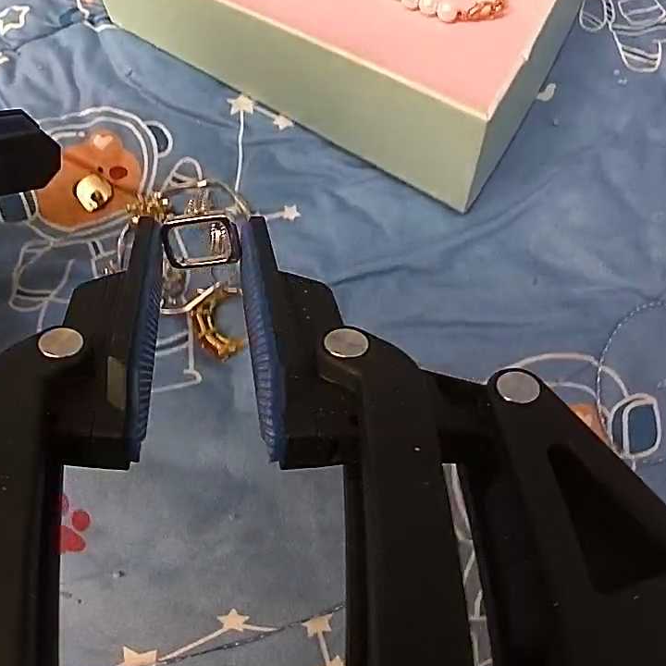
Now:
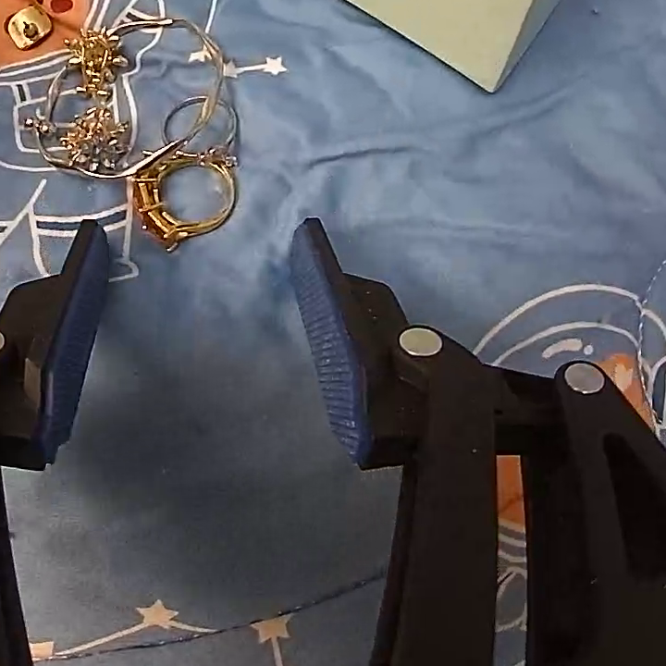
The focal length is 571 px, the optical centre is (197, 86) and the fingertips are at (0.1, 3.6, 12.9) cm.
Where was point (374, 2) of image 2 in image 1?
[364, 149]
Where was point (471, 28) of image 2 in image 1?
[440, 169]
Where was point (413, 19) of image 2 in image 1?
[397, 161]
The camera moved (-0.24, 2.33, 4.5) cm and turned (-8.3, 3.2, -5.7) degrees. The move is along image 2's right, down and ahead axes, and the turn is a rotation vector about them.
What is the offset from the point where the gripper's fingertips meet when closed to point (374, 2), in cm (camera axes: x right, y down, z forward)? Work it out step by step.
Match in image 1: (364, 149)
Lens distortion: too large to triangulate
Estimated depth ≈ 15.3 cm
Right of the camera ≈ 4.9 cm
Down from the camera ≈ -2.3 cm
Offset = (right, down, depth) - fingertips = (4.9, -2.3, 15.3) - (0.1, 3.6, 12.9) = (4.8, -5.9, 2.4) cm
Is that point where the fingertips would close? no
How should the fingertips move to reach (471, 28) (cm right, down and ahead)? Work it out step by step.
Match in image 1: (440, 169)
Lens distortion: too large to triangulate
Estimated depth ≈ 12.9 cm
Right of the camera ≈ 6.8 cm
Down from the camera ≈ -1.4 cm
Offset = (right, down, depth) - fingertips = (6.8, -1.4, 12.9) - (0.1, 3.6, 12.9) = (6.7, -5.0, 0.0) cm
Is that point where the fingertips would close? no
